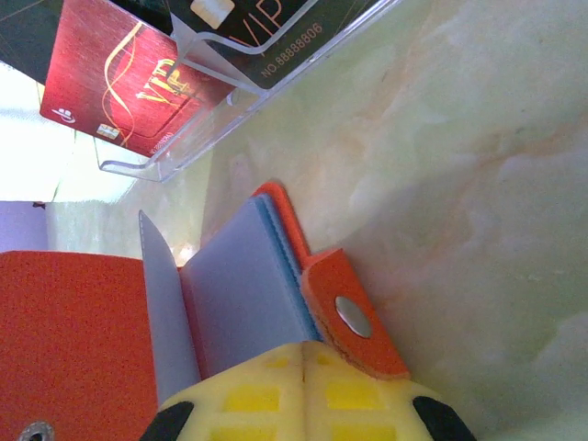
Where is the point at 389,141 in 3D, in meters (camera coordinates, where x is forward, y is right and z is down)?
(0.084, 0.022, -0.019)

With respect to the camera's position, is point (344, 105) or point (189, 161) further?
point (189, 161)

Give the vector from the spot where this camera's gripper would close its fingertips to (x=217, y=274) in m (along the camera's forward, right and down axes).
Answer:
(0.035, -0.030, -0.017)

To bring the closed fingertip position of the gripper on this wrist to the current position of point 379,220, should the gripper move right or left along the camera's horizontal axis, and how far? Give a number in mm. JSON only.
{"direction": "right", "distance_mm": 18}

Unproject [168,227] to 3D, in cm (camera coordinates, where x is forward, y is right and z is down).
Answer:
(18.7, -6.7, 0.3)

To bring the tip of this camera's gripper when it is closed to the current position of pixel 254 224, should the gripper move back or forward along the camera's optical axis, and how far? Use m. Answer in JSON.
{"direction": "forward", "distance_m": 0.019}

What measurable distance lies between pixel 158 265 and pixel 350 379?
89mm

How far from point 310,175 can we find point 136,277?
75mm

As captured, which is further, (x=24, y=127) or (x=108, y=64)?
(x=24, y=127)

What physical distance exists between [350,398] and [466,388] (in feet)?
0.08

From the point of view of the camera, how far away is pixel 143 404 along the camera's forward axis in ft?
0.34

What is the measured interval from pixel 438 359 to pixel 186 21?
107 mm

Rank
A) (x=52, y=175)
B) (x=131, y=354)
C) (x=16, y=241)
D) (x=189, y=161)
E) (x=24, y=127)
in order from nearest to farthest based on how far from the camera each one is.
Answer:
(x=131, y=354)
(x=189, y=161)
(x=24, y=127)
(x=52, y=175)
(x=16, y=241)

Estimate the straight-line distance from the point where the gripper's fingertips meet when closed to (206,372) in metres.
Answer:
0.06

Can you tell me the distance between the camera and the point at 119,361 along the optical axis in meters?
0.11

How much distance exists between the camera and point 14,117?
0.34 m

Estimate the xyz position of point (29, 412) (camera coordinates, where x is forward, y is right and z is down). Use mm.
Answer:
(91, -68, 49)

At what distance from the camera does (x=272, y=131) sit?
11.8 cm

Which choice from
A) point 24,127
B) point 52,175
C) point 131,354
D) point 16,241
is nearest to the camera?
point 131,354

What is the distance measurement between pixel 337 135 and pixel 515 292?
0.183ft

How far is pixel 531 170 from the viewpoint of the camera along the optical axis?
6.2 cm

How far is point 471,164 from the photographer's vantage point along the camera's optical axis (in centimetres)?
7.0

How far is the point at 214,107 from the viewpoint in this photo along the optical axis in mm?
142

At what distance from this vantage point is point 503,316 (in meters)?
0.07

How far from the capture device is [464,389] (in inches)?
2.82

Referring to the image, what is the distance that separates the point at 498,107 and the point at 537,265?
2.9 centimetres

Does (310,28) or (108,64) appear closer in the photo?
(310,28)
